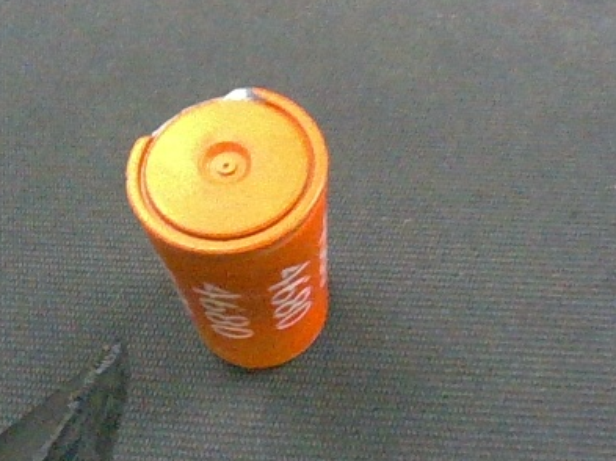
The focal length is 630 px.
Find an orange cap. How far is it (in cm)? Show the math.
Pixel: (226, 184)
Edge pixels: (169, 271), (325, 187)
Size in pixels = √((325 − 169)² + (271 − 187)²) = 177 px
True size ≈ 4.1 cm
Distance from the camera = focal length × true size ÷ size in pixels = 630 × 4.1 ÷ 177 = 14.6 cm
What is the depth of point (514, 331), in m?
0.21
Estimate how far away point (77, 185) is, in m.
0.24
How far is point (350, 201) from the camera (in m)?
0.23
